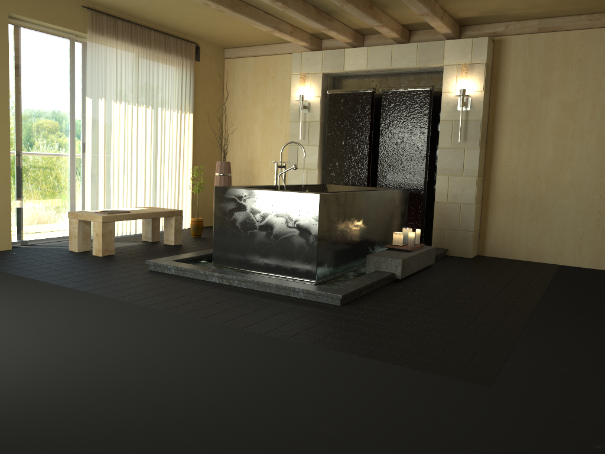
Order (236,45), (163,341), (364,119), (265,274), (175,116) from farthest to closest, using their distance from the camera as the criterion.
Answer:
1. (236,45)
2. (175,116)
3. (364,119)
4. (265,274)
5. (163,341)

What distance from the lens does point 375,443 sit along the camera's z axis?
72.8 inches

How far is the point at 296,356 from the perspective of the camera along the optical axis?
2.65m

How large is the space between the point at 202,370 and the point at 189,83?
5557 mm

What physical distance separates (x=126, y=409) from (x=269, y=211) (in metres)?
2.50

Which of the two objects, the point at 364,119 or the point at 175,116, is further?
the point at 175,116

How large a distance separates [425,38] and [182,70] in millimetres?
3202

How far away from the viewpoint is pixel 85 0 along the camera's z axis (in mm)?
5721

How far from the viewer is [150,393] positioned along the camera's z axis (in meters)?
2.16

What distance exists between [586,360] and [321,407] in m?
1.58

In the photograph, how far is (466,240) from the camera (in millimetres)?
5915

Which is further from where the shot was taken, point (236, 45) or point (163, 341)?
point (236, 45)

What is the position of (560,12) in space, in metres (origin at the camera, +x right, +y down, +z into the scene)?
(2.69, -2.15, 5.46)

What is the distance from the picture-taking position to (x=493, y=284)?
457 cm

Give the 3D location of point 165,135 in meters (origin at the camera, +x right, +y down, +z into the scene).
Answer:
(-1.80, -1.11, 6.90)

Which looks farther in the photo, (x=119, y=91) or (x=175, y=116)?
(x=175, y=116)

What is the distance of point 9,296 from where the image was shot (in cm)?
355

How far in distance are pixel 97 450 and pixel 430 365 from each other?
62.5 inches

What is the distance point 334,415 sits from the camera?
2039 mm

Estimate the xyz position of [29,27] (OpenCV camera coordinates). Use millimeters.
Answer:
(-2820, -1976, 5407)

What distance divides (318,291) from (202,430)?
191cm

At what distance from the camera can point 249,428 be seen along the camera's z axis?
1.92 meters

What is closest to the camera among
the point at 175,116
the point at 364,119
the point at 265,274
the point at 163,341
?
the point at 163,341
